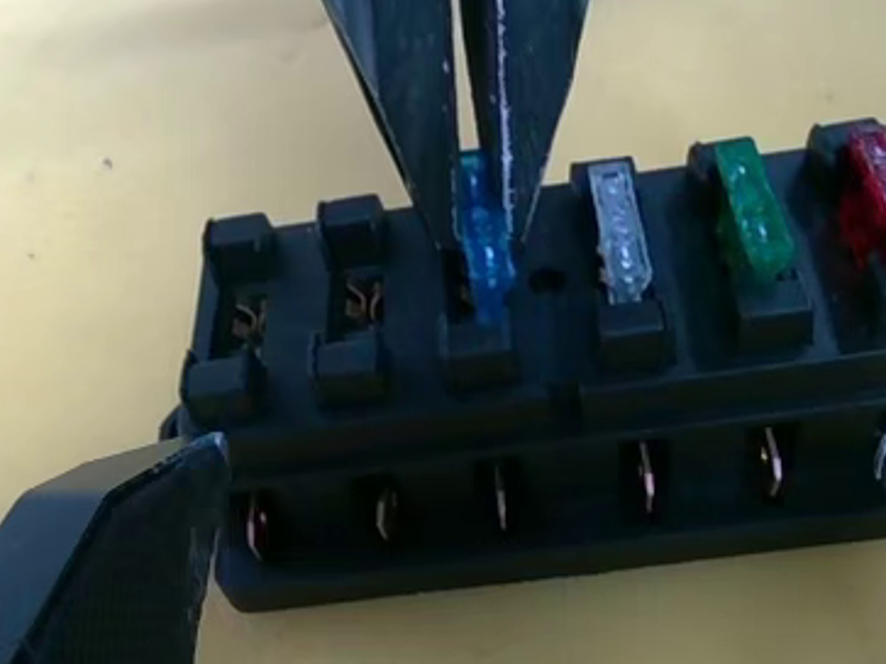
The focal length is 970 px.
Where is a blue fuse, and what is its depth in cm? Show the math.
Position in the image: (482, 225)
Opposite edges: (470, 153), (498, 319)
Size in pixels = sqrt((498 - 470)**2 + (319 - 153)**2) = 168 px
Physical size ~ 1.9 cm
Depth = focal length * physical size / size in pixels = 970 * 1.9 / 168 = 11.0 cm
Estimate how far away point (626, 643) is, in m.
0.118
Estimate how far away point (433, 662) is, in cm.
12.1
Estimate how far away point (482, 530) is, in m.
0.119
